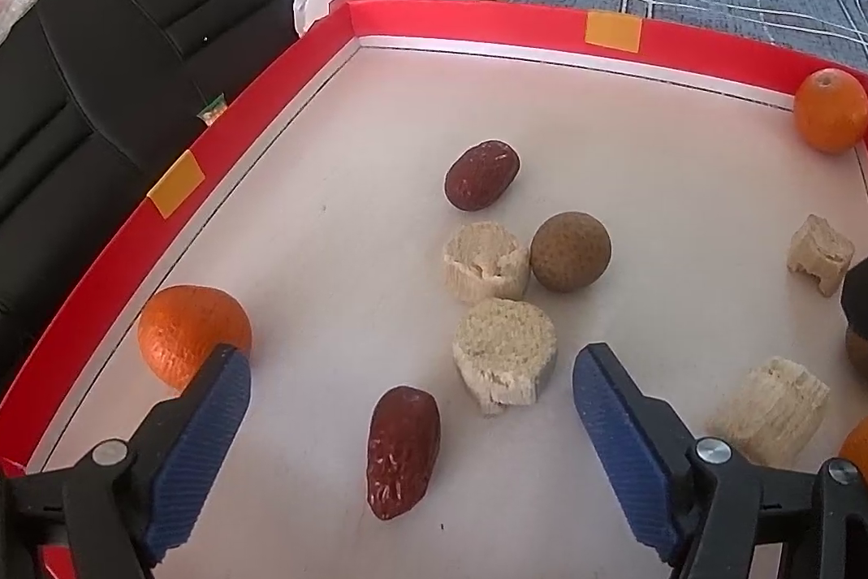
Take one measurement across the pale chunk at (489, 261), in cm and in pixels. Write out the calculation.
Physical span ≈ 2.3 cm
Endpoints: (443, 267), (528, 257)
Apparent span = √((528 − 443)² + (267 − 257)²) = 86 px
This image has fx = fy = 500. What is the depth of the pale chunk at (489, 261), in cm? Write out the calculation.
Distance = focal length × physical span ÷ apparent span = 500 × 2.3 ÷ 86 = 13.4 cm
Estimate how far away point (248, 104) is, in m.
0.20
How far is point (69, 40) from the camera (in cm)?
66.1
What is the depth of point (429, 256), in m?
0.15
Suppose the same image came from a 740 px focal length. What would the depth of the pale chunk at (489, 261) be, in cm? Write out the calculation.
Distance = focal length × physical span ÷ apparent span = 740 × 2.3 ÷ 86 = 19.8 cm
